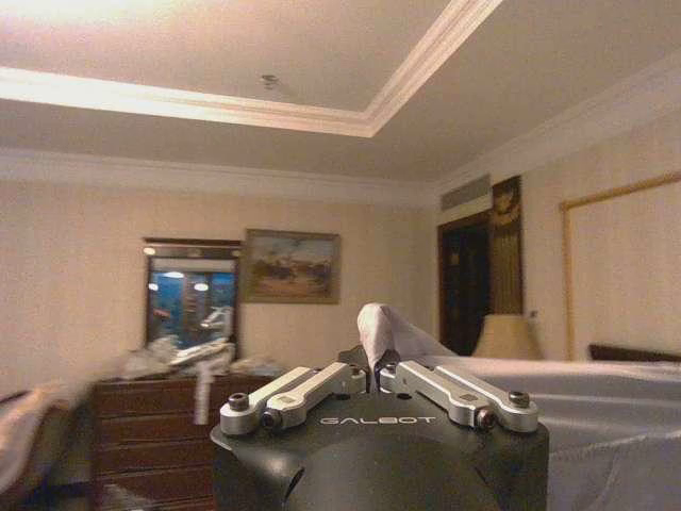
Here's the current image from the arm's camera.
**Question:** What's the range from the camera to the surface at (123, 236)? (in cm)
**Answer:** About 318.3 cm

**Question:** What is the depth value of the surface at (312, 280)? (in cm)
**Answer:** About 355.1 cm

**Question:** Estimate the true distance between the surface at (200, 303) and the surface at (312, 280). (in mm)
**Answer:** About 917 mm

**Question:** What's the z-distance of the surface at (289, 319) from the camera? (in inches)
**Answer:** About 137.0 in

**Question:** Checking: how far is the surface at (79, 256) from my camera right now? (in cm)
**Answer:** About 309.0 cm

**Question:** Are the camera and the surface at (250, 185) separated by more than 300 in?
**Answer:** No

